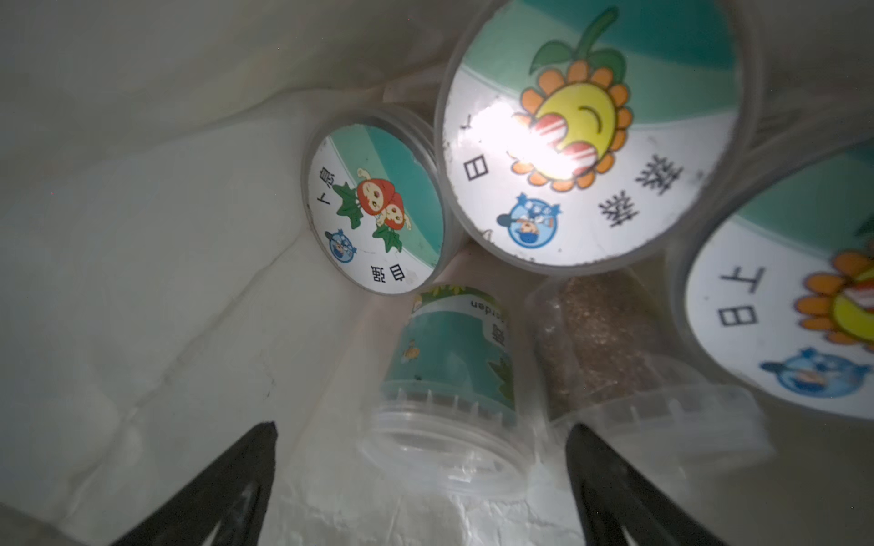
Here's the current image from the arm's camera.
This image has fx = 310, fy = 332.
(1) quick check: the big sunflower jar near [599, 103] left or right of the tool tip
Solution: right
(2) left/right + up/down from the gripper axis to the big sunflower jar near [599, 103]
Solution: 0.046 m to the right, 0.088 m up
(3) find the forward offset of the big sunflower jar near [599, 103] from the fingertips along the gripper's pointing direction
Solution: around 0.031 m
